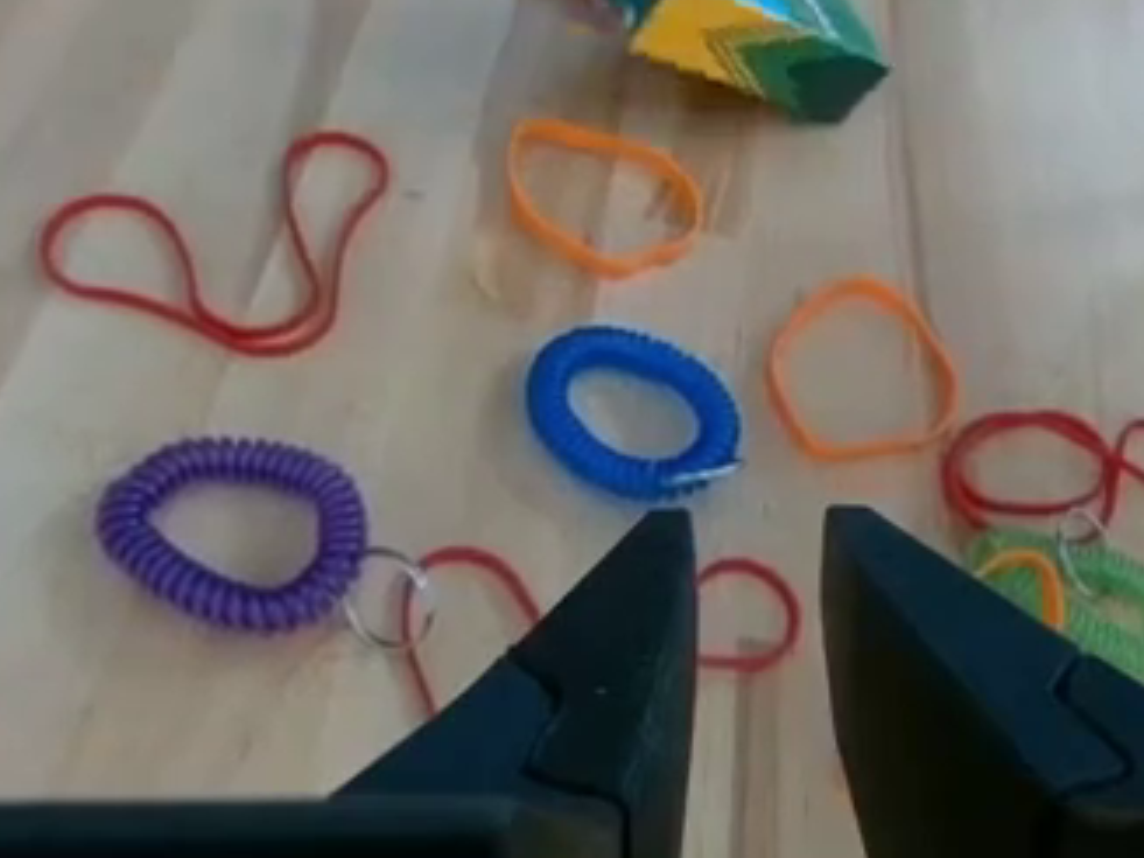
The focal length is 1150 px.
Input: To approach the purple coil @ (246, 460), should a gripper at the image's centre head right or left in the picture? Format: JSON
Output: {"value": "left"}
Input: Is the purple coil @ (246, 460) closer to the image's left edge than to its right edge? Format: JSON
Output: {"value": "yes"}
